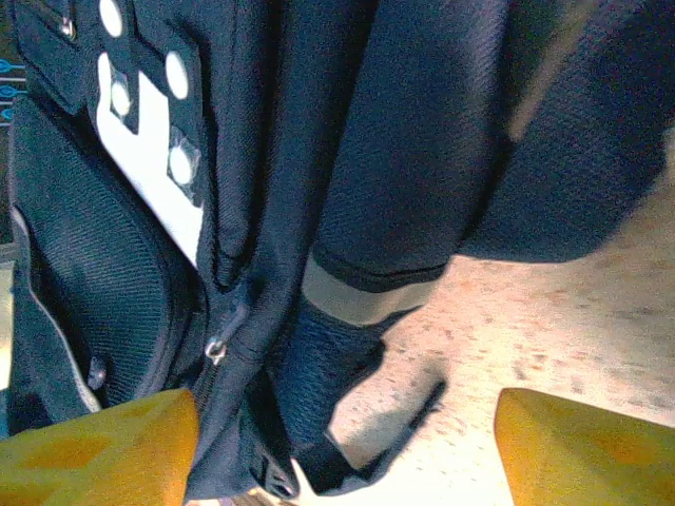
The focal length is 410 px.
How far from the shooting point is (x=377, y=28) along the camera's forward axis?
80 mm

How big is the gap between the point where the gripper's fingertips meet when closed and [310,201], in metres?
0.055

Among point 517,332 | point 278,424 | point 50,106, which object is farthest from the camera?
point 50,106

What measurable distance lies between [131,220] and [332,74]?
0.440 feet

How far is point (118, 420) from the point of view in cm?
7.5

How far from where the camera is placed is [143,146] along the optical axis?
176mm

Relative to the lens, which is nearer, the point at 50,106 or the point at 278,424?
the point at 278,424

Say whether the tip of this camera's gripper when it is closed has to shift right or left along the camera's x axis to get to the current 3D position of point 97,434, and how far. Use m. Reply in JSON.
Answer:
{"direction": "left", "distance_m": 0.043}

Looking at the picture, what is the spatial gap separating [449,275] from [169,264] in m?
0.118

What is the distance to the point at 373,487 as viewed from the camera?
202mm

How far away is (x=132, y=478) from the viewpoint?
6.7cm

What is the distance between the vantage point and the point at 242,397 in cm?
16.0

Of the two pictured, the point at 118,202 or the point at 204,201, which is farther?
the point at 118,202

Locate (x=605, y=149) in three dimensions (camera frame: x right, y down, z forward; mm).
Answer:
(49, -20, 75)

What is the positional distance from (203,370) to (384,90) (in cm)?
14.4

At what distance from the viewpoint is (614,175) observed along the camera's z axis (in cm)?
7.6

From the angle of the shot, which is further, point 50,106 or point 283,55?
point 50,106

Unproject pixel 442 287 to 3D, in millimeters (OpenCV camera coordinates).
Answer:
(34, 10, 137)

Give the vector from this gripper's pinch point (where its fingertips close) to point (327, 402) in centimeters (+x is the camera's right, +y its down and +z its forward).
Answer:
(-0.5, 0.9, 3.1)

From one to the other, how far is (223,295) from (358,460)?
11.3 cm

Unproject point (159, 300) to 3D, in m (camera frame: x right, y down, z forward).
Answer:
(-0.077, 0.019, 0.178)

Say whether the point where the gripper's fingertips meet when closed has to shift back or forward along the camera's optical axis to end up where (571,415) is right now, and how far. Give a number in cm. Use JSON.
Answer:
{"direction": "back", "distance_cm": 1.9}

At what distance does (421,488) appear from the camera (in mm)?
173

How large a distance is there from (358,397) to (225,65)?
0.492ft

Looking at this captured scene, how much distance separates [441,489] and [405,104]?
15.0 centimetres

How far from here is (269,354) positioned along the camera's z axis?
0.152 m

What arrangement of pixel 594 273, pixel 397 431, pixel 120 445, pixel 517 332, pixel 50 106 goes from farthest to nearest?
1. pixel 50 106
2. pixel 397 431
3. pixel 517 332
4. pixel 594 273
5. pixel 120 445
